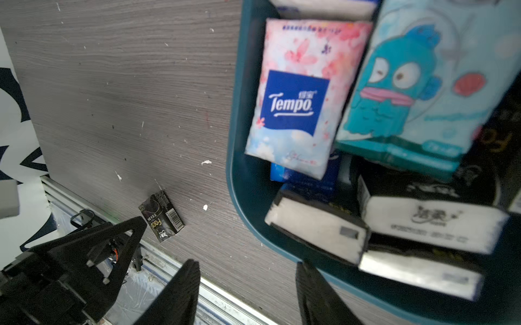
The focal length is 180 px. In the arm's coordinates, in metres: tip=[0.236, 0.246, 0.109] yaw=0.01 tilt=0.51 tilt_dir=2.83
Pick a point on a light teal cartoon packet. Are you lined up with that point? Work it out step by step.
Light teal cartoon packet: at (416, 93)
Spot straight below the gripper: (274, 232)
Error right in the image ~ 0.058 m
Error up in the image ~ 0.080 m
Image right, in the arm's axes = (cos(yaw), sin(yaw)) = (cos(0.01), sin(0.01)) = (1.000, 0.010)
Image up, in the arm's axes = (-sin(yaw), cos(yaw)) = (-0.010, 1.000)
Move = error right * image right + error up * image up = 0.058 * (1.000, 0.010) + 0.080 * (-0.010, 1.000) = (0.057, 0.081) m
New position = tip + move = (0.236, 0.246) + (0.057, 0.081) = (0.293, 0.327) m
Length of the move = sqrt(0.057**2 + 0.081**2) = 0.099 m
Lined up (within 0.02 m)? 0.099 >= 0.02, so no
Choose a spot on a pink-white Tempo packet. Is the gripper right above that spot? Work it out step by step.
Pink-white Tempo packet: at (293, 98)
Spot straight below the gripper: (274, 232)
Error right in the image ~ 0.005 m
Error up in the image ~ 0.079 m
Image right, in the arm's axes = (cos(yaw), sin(yaw)) = (cos(0.01), sin(0.01)) = (1.000, 0.010)
Image up, in the arm's axes = (-sin(yaw), cos(yaw)) = (-0.010, 1.000)
Move = error right * image right + error up * image up = 0.005 * (1.000, 0.010) + 0.079 * (-0.010, 1.000) = (0.004, 0.079) m
New position = tip + move = (0.236, 0.246) + (0.004, 0.079) = (0.240, 0.325) m
Length of the move = sqrt(0.004**2 + 0.079**2) = 0.079 m
Lined up (within 0.02 m)? 0.079 >= 0.02, so no
